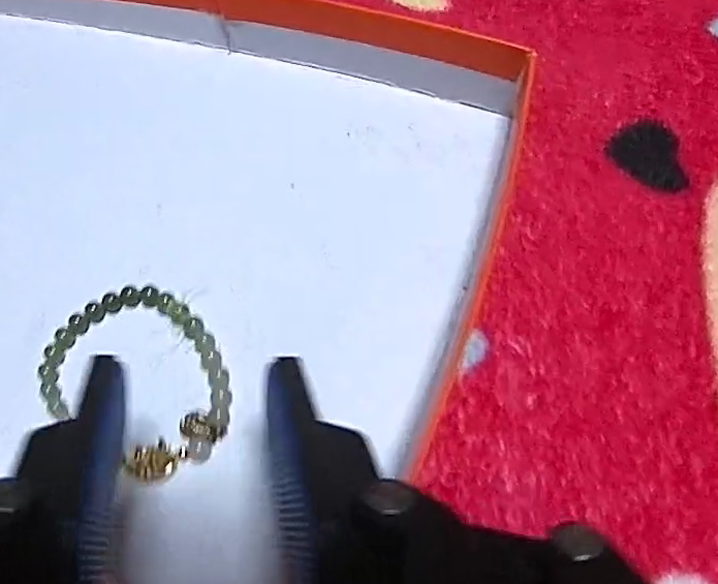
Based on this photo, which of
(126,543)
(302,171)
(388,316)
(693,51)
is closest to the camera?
(126,543)

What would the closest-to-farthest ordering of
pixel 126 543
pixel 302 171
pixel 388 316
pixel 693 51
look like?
pixel 126 543, pixel 388 316, pixel 302 171, pixel 693 51

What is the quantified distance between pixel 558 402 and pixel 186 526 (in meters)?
0.102

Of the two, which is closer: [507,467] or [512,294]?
[507,467]

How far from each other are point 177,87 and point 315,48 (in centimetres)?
5.4

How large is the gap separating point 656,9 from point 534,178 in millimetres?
128

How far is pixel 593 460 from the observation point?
0.525 ft

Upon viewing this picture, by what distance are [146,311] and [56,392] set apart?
0.035 m

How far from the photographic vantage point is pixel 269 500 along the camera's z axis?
0.489 ft

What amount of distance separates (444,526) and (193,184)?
0.147 metres

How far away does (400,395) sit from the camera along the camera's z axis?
0.164 m

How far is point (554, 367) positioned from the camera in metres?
0.174

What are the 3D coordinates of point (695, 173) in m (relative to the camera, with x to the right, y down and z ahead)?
(0.125, -0.038, 0.205)

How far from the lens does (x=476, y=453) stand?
0.162 meters

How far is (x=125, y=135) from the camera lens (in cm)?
20.8

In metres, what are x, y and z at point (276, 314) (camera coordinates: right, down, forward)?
(-0.023, 0.006, 0.175)

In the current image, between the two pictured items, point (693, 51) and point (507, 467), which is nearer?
point (507, 467)

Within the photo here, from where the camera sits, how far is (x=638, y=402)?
0.168 metres

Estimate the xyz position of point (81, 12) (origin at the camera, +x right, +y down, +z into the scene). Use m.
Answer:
(-0.117, -0.121, 0.236)

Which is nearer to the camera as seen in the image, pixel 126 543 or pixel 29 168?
pixel 126 543

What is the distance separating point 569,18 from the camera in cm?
24.5

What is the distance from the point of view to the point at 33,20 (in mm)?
246

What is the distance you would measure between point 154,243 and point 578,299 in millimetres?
130
